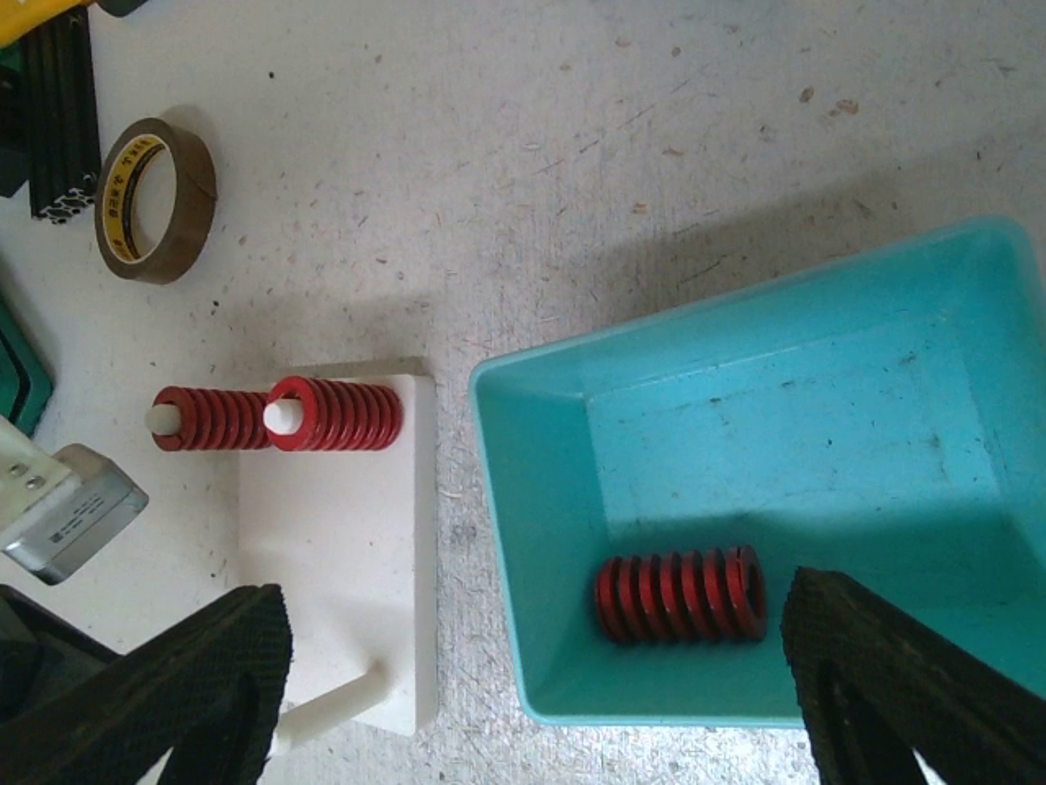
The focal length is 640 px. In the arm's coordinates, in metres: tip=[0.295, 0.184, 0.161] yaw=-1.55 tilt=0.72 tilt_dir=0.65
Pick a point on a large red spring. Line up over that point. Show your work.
Large red spring: at (688, 596)
Going straight down, the gripper lands at: (722, 517)
Gap right in the image ≈ -0.006 m
Gap up in the image ≈ -0.023 m
Image right, in the arm's axes = (cos(yaw), sin(yaw)) = (cos(-1.55), sin(-1.55)) = (0.021, -1.000)
Image up, in the arm's axes = (-sin(yaw), cos(yaw)) = (1.000, 0.021)
Move = gap right * image right + gap up * image up = -0.006 * (0.021, -1.000) + (-0.023) * (1.000, 0.021) = (-0.023, 0.006) m
New position = tip + move = (0.295, 0.184) + (-0.023, 0.006) = (0.272, 0.190) m
Distance to move = sqrt((-0.023)^2 + 0.006^2) = 0.024 m
Lined up to begin with (within 0.02 m)? 0.024 >= 0.02, so no
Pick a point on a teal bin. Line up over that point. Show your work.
Teal bin: at (840, 416)
Going straight down, the gripper lands at: (722, 517)
Gap right in the image ≈ 0.040 m
Gap up in the image ≈ 0.034 m
Image right, in the arm's axes = (cos(yaw), sin(yaw)) = (cos(-1.55), sin(-1.55)) = (0.021, -1.000)
Image up, in the arm's axes = (-sin(yaw), cos(yaw)) = (1.000, 0.021)
Move = gap right * image right + gap up * image up = 0.040 * (0.021, -1.000) + 0.034 * (1.000, 0.021) = (0.035, -0.039) m
New position = tip + move = (0.295, 0.184) + (0.035, -0.039) = (0.330, 0.145) m
Distance to move = sqrt(0.035^2 + (-0.039)^2) = 0.052 m
Lined up to begin with (within 0.02 m)? 0.052 >= 0.02, so no
